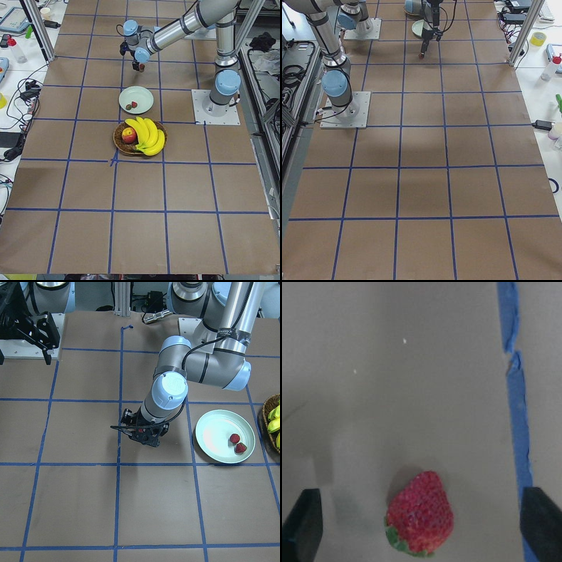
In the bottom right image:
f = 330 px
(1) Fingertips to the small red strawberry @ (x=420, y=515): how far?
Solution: 0.4 inches
